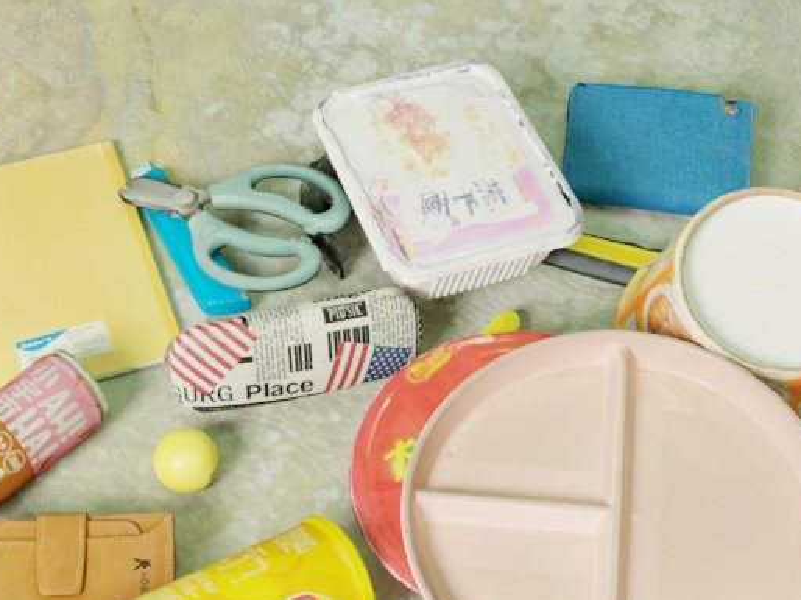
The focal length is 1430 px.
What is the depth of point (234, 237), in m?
0.965
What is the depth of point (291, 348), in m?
0.864
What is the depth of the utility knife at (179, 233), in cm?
100.1
